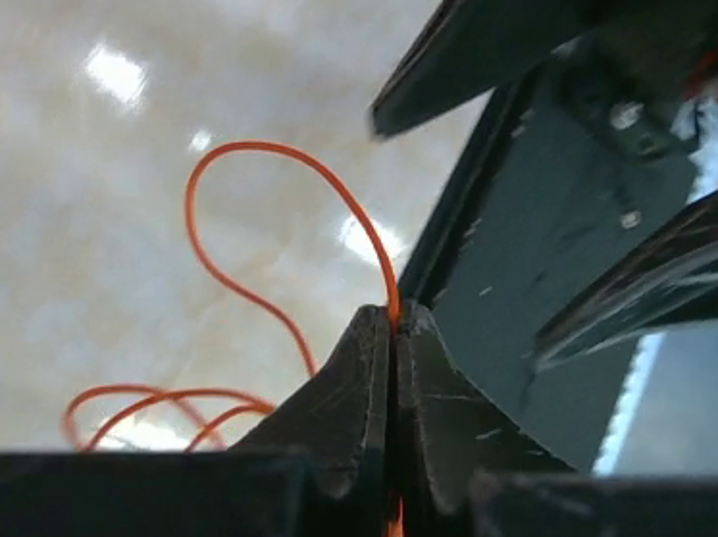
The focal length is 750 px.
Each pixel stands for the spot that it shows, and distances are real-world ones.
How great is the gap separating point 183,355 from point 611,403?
20.5cm

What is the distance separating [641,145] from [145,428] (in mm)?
267

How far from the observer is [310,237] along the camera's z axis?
30.0cm

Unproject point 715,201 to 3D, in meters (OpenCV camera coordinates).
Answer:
(0.072, -0.014, 0.149)

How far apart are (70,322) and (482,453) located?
21.3 centimetres

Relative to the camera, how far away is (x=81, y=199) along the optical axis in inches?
10.32

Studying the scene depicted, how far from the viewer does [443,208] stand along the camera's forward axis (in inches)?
13.00

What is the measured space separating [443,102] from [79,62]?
0.434 feet

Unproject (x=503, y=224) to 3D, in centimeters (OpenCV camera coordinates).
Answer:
(6.6, -2.0, 33.9)

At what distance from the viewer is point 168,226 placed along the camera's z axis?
27.6cm

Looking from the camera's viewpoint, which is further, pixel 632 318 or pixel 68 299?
pixel 68 299

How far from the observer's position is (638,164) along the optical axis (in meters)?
0.372

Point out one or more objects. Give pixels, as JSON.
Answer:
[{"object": "orange cable", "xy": [270, 149]}]

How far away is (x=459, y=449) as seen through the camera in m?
0.080

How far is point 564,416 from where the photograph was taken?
0.348 meters

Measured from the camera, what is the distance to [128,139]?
26.9 centimetres

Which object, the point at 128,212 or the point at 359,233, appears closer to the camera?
the point at 128,212

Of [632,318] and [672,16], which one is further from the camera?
[672,16]
